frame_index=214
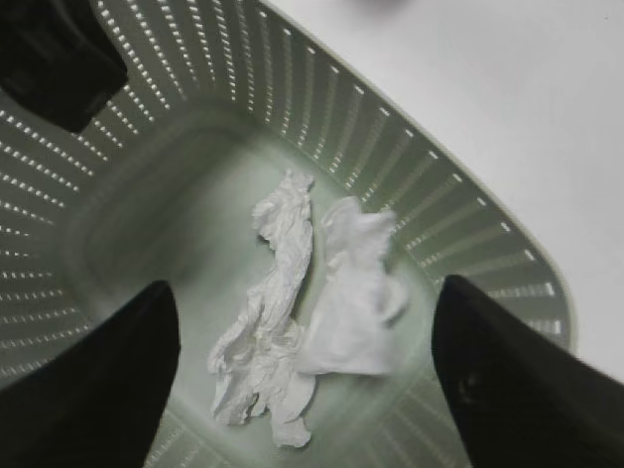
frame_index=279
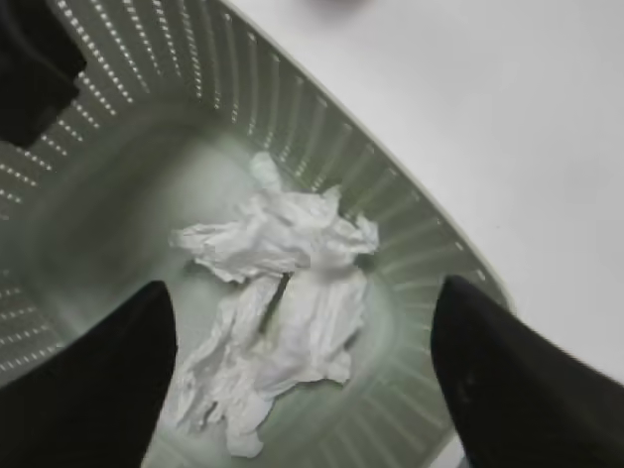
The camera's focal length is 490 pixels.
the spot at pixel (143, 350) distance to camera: 10 centimetres
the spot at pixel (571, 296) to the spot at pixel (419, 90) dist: 13 centimetres
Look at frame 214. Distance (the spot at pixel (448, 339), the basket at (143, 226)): 20 centimetres
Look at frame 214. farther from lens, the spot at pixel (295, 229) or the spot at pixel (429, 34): the spot at pixel (429, 34)
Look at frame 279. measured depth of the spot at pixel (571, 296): 25 centimetres
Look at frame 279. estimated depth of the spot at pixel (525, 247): 25 centimetres
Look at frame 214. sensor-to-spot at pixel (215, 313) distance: 25 centimetres
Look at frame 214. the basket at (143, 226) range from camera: 26 centimetres
